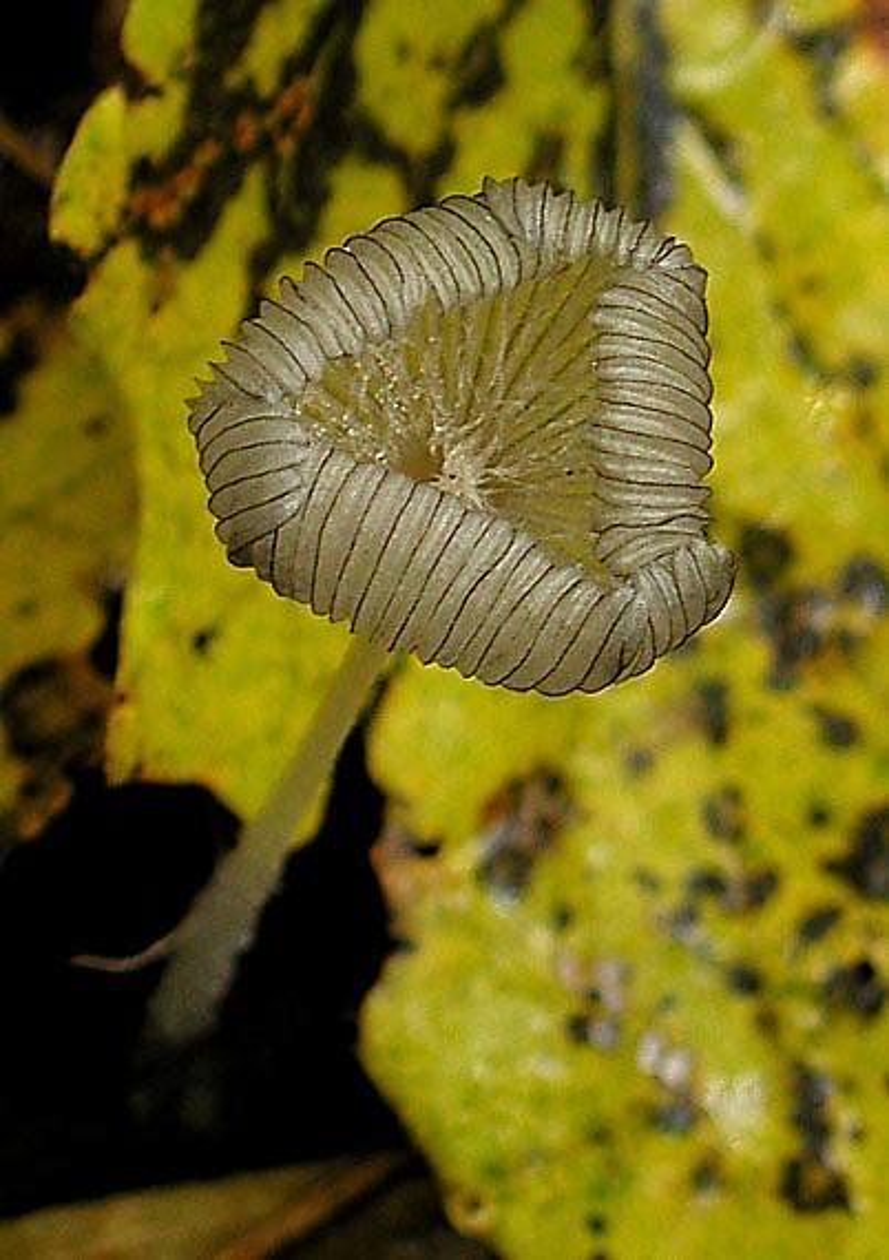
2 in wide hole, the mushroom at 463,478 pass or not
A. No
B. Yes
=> B. Yes
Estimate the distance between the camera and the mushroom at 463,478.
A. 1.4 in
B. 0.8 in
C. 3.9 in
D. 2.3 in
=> C. 3.9 in
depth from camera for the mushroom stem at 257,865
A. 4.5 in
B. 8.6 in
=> A. 4.5 in
